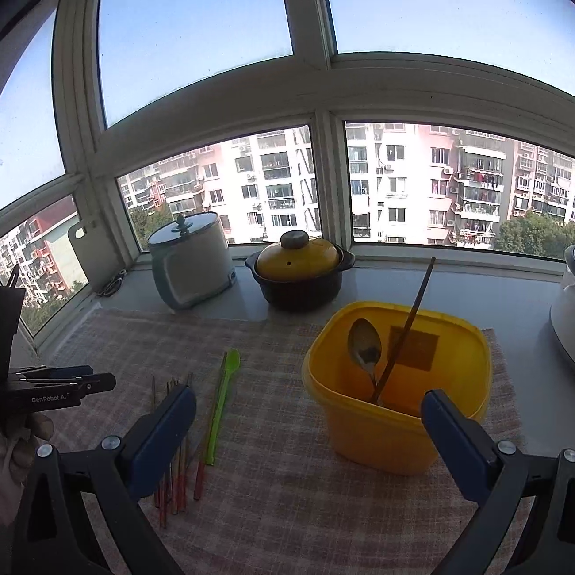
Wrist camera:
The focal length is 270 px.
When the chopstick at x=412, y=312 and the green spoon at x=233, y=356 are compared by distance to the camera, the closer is the chopstick.
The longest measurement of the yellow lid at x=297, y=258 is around 14.3 centimetres.
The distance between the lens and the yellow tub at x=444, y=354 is 23.9 centimetres.
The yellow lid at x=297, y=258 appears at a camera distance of 44.0 centimetres.
